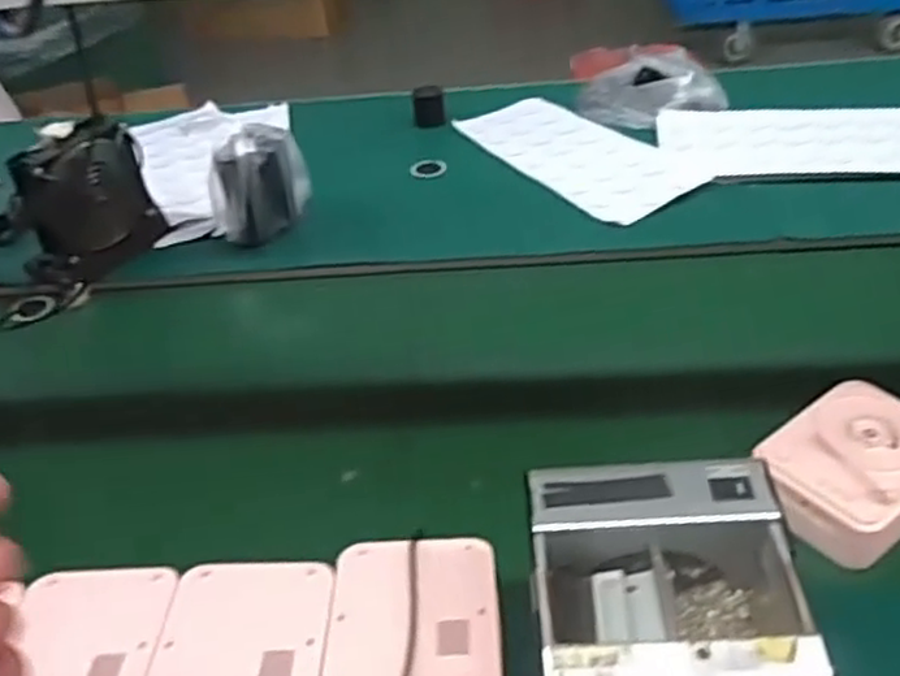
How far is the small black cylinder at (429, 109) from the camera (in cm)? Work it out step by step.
Opposite edges: (428, 85), (428, 128)
Physical size ≈ 5.6 cm
Size in pixels = 128 - 85 = 43 px
Focal length ≈ 880 px
Depth = focal length * physical size / size in pixels = 880 * 5.6 / 43 = 114.6 cm
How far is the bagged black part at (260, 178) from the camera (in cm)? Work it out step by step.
Opposite edges: (259, 123), (259, 245)
Physical size ≈ 13.0 cm
Size in pixels = 245 - 123 = 122 px
Depth = focal length * physical size / size in pixels = 880 * 13.0 / 122 = 93.8 cm
